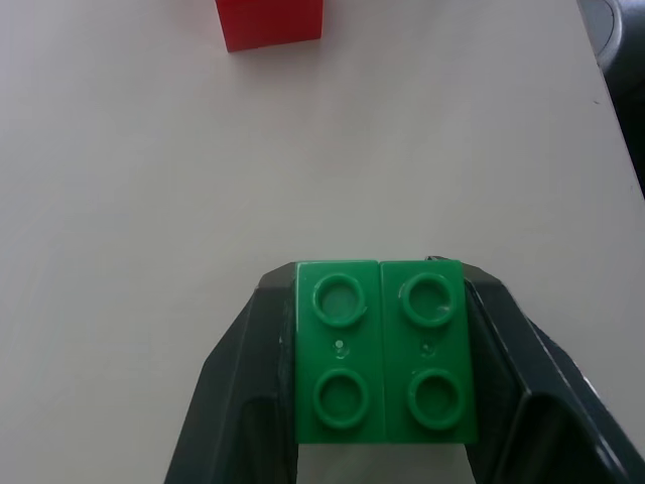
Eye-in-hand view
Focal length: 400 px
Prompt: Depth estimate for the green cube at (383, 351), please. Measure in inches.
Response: 3 inches.

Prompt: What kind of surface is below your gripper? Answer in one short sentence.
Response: It is a plain, smooth, pale grey or white surface.

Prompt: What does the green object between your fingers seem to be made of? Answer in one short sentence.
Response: It seems to be made of shiny plastic.

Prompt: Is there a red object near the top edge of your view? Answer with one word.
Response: Yes

